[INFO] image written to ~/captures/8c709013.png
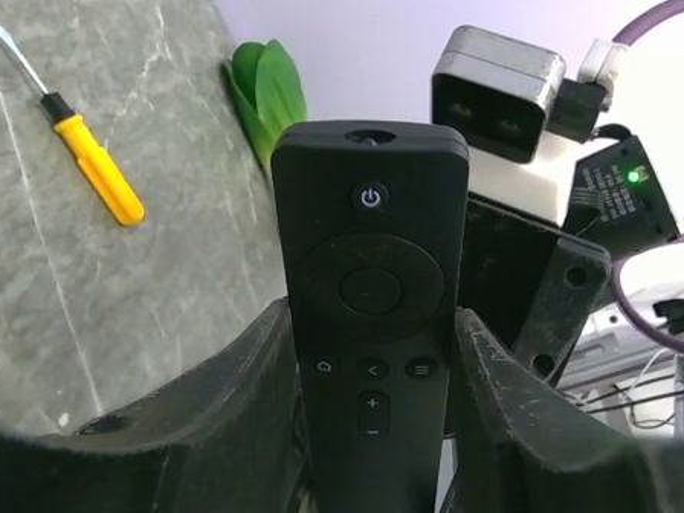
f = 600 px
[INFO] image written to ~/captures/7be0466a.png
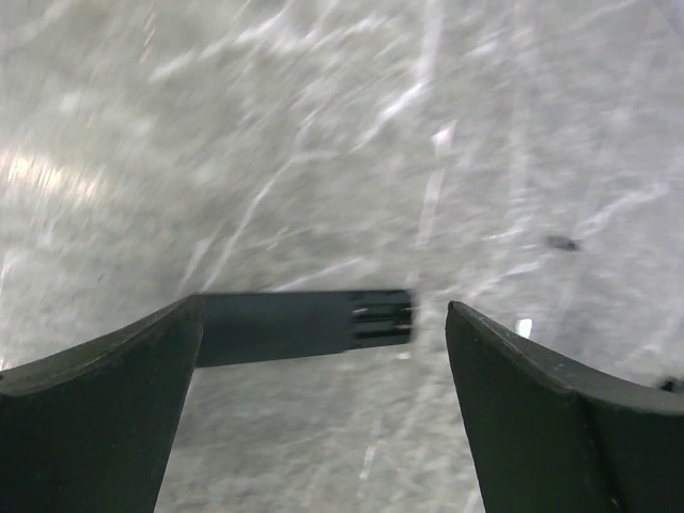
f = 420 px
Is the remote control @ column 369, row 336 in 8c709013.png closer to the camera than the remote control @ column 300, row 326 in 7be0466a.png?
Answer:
Yes
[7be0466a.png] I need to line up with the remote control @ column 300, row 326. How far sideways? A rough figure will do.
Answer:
2 centimetres to the left
